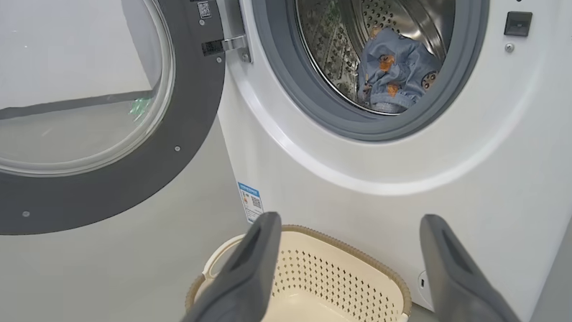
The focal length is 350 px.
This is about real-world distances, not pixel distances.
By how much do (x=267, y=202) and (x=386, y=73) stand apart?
0.330 m

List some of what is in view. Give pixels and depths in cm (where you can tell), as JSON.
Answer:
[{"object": "basket", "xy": [346, 251], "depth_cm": 52.9}, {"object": "washing machine door", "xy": [195, 145]}, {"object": "clothes", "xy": [397, 72], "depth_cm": 52.7}]

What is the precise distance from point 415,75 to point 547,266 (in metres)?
0.311

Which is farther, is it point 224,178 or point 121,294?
point 224,178

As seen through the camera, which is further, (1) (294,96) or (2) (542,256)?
(1) (294,96)

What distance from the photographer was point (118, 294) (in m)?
0.701

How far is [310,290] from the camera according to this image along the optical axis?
2.016ft

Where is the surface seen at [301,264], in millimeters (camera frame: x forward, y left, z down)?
(608, -28, 176)

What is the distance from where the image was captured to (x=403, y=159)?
0.456 meters

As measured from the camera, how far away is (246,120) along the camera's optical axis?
2.077 feet

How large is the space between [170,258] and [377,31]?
1.944ft

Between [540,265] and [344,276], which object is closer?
[540,265]

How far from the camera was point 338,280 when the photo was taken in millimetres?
560

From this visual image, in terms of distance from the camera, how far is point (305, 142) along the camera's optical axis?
1.886ft

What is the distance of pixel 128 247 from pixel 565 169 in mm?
810

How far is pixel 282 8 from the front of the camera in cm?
51.6

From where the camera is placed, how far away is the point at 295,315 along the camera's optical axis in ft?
1.963

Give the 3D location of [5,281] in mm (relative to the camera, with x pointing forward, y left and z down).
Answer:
(770, 553, 239)
